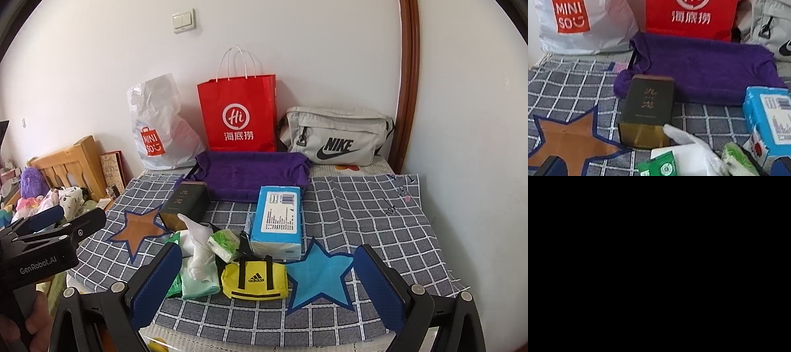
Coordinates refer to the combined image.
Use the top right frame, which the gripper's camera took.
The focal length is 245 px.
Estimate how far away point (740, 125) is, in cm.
44.2
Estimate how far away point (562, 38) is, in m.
0.546
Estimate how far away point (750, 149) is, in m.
0.384
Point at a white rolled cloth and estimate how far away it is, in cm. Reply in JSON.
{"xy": [710, 173], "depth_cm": 29.5}
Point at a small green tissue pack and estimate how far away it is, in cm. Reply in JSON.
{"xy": [737, 162], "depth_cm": 29.9}
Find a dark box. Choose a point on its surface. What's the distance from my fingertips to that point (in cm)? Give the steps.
Where the fingertips would meet: at (668, 152), depth ~ 13.1 cm
Dark box: at (648, 112), depth ~ 36.9 cm
Ahead = object depth - fingertip depth = 36.9 - 13.1 = 23.8 cm
Right of the fingertips ~ -3.2 cm
Down from the fingertips ~ 0.2 cm
Straight-line distance = sqrt(ahead**2 + right**2 + down**2) = sqrt(23.8**2 + (-3.2)**2 + 0.2**2) = 24.0 cm
